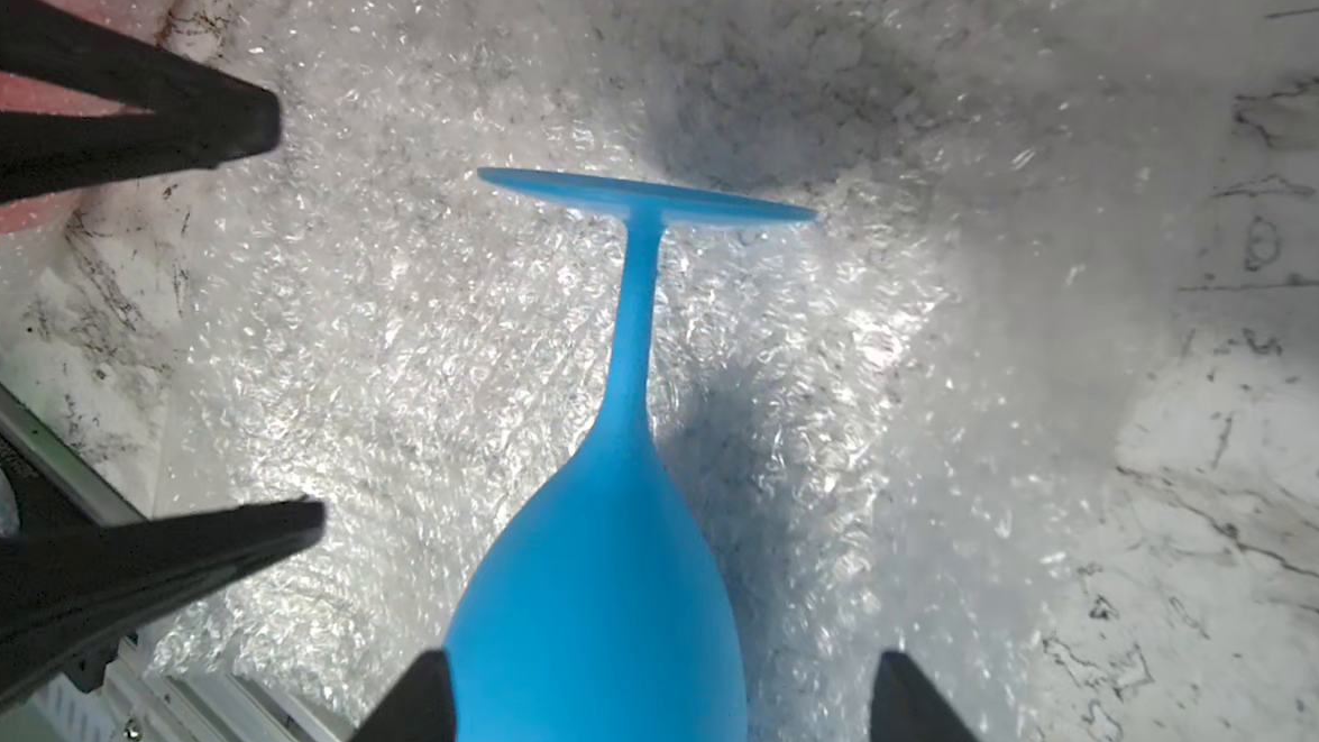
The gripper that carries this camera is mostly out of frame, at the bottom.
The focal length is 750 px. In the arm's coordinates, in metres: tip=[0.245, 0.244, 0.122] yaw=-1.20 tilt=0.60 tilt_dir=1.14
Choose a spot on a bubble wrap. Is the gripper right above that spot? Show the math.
Bubble wrap: at (898, 357)
Spot straight below the gripper: (855, 465)
Offset right in the picture ~ 0.011 m
Offset up in the picture ~ 0.027 m
Picture right, in the arm's axes = (cos(yaw), sin(yaw)) = (cos(-1.20), sin(-1.20)) = (0.362, -0.932)
Picture up, in the arm's axes = (-sin(yaw), cos(yaw)) = (0.932, 0.362)
Move = offset right * picture right + offset up * picture up = 0.011 * (0.362, -0.932) + 0.027 * (0.932, 0.362) = (0.029, 0.000) m
New position = tip + move = (0.245, 0.244) + (0.029, 0.000) = (0.274, 0.244) m
Distance to move = sqrt(0.029**2 + 0.000**2) = 0.029 m
Lined up (within 0.02 m)? 0.029 >= 0.02, so no
